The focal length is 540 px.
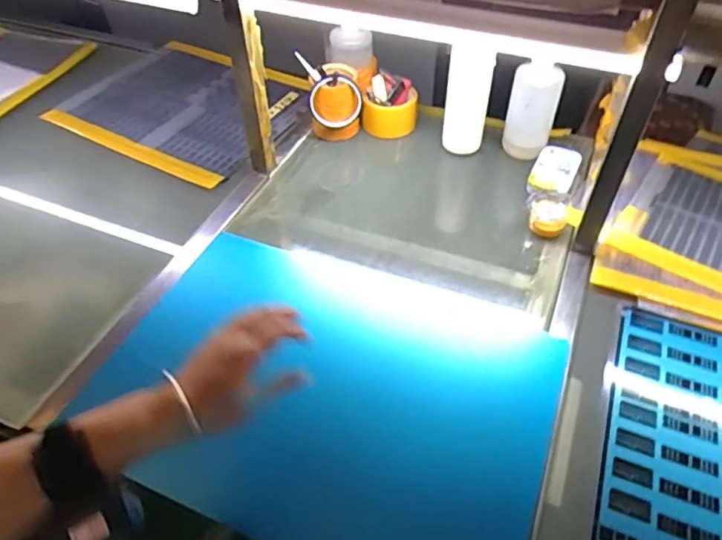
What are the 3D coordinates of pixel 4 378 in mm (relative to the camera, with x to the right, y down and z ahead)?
(-406, 124, 619)

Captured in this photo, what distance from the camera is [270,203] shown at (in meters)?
0.82

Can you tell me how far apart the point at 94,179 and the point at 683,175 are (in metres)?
0.95

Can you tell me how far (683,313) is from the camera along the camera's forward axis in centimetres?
68.4

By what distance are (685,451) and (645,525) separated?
101mm

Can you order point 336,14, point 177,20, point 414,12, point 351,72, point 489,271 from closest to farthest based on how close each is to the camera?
1. point 414,12
2. point 489,271
3. point 336,14
4. point 351,72
5. point 177,20

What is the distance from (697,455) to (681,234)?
33.5 centimetres

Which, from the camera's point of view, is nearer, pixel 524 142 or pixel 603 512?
pixel 603 512

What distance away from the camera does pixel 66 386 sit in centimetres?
62.6

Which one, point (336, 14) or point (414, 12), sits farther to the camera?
point (336, 14)

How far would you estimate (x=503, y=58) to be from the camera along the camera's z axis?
79.3cm

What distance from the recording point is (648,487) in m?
0.54

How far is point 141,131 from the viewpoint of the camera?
915mm

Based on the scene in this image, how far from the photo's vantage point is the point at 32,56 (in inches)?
41.60

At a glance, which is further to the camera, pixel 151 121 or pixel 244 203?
pixel 151 121

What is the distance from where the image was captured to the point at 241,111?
958 millimetres

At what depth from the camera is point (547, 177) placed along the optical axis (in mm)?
828

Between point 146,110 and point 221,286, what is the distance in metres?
0.38

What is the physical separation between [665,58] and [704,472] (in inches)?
16.62

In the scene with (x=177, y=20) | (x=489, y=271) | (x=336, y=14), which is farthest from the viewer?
(x=177, y=20)

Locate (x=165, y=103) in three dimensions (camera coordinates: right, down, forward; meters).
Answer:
(-0.346, -0.295, 0.962)

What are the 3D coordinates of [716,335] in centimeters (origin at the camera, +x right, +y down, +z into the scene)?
(43.0, 8.0, 65.9)

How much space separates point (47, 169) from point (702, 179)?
1046 mm
